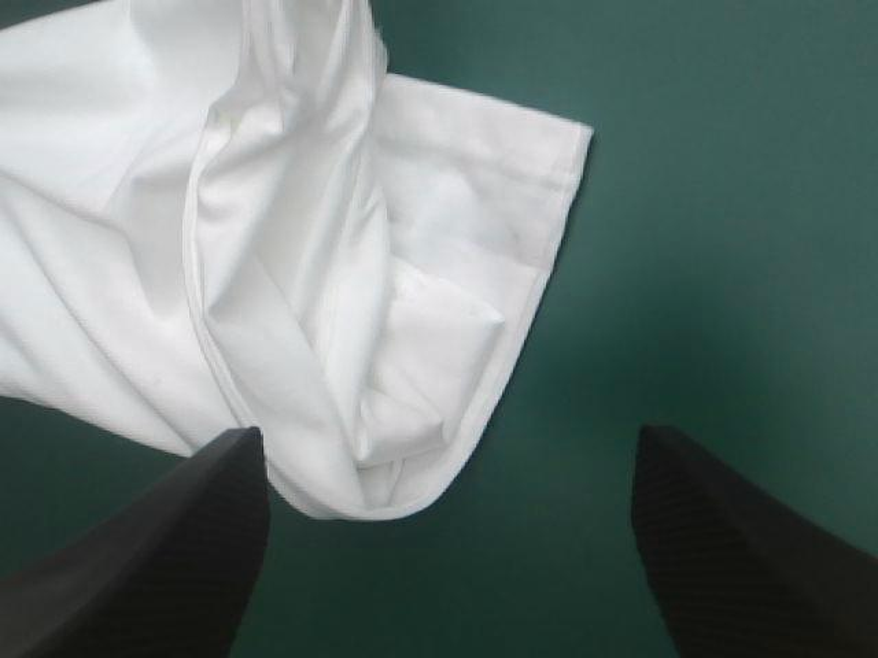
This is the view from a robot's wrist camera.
I need to center on the cloth at (288, 239). Shift left or right?
A) left B) right
A
How far is the cloth at (288, 239) from me, looking through this camera?
A) 18.0 inches B) 30.7 inches C) 10.5 inches
C
